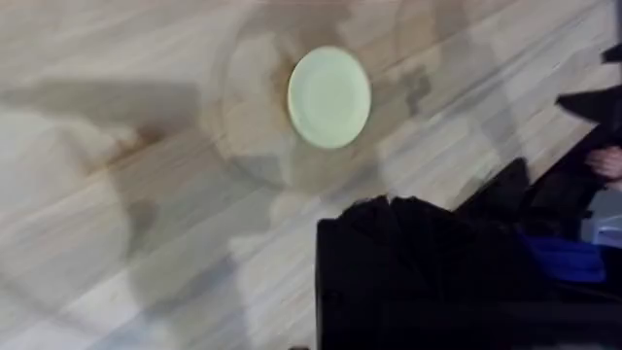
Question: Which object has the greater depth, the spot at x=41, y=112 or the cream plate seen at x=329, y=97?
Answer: the cream plate seen at x=329, y=97

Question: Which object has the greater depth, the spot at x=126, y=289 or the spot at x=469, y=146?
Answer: the spot at x=469, y=146

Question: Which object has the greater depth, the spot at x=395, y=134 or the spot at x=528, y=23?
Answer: the spot at x=528, y=23

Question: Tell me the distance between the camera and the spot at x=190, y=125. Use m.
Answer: 0.355 m

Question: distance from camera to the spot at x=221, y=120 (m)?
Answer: 0.369 m

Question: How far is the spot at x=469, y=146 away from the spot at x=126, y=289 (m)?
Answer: 0.509 m

